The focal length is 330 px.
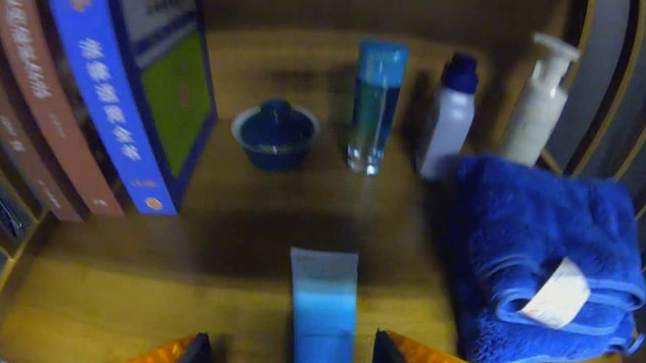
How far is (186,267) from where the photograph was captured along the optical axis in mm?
227

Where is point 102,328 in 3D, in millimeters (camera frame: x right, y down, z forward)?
(-155, 117, 176)

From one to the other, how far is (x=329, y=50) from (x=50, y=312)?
1.215 ft

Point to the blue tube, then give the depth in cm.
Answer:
(323, 325), 17.7 cm

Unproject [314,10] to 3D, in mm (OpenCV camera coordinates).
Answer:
(-4, -188, 281)

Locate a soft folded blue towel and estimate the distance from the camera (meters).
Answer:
(530, 240), 0.170 meters

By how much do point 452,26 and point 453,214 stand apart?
21.5 cm

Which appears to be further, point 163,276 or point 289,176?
point 289,176

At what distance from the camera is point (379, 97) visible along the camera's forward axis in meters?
0.25

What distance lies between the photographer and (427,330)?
0.655 feet

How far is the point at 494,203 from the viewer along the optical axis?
0.19 meters

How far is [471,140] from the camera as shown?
0.39 meters

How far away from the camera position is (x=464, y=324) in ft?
0.62

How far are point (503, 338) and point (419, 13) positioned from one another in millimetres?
316

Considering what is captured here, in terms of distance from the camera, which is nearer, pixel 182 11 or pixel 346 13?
pixel 182 11

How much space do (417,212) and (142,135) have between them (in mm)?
231

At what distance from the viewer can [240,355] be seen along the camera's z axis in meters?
0.18

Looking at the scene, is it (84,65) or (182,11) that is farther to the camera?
(182,11)

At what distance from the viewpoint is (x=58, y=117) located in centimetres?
17.6

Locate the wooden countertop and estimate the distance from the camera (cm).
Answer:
[122,291], 20.3 cm
